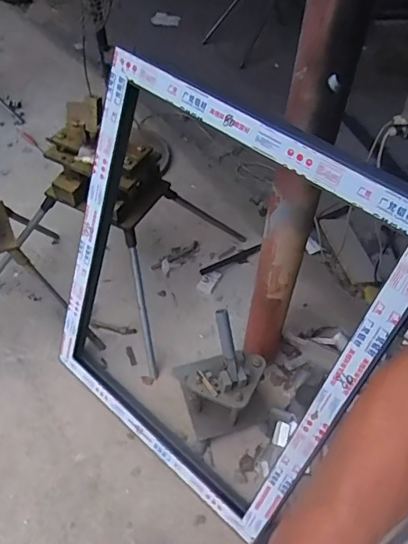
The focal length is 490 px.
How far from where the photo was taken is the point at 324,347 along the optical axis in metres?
1.636

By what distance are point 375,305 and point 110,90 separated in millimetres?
759

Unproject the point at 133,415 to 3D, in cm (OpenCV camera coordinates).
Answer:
(-21.0, 42.6, 145.4)

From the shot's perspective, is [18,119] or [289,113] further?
[18,119]

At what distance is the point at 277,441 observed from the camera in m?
1.467

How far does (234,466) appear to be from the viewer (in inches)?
56.77

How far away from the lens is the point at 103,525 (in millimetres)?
1308

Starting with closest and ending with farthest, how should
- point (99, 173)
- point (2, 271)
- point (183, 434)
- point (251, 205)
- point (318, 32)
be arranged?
point (318, 32) < point (99, 173) < point (183, 434) < point (2, 271) < point (251, 205)

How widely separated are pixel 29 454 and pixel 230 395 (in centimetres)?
62.2

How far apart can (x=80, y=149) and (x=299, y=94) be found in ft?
2.483

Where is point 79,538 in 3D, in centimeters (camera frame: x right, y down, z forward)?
(-32.4, 69.4, 128.5)

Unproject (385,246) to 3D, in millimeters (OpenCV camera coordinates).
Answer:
(796, -112, 2115)

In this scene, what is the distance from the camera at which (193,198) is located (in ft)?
7.579

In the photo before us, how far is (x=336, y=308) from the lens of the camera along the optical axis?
72.46 inches

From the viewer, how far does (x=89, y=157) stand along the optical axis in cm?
137.0

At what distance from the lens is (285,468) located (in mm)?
1126

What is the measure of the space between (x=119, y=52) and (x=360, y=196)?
60.7 centimetres

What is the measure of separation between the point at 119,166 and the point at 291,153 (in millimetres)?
523

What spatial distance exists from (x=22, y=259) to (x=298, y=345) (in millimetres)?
933

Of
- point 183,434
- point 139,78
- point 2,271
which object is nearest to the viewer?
point 139,78

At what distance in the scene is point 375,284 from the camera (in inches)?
77.10

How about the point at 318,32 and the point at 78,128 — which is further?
the point at 78,128

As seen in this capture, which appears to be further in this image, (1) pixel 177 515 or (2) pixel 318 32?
(1) pixel 177 515
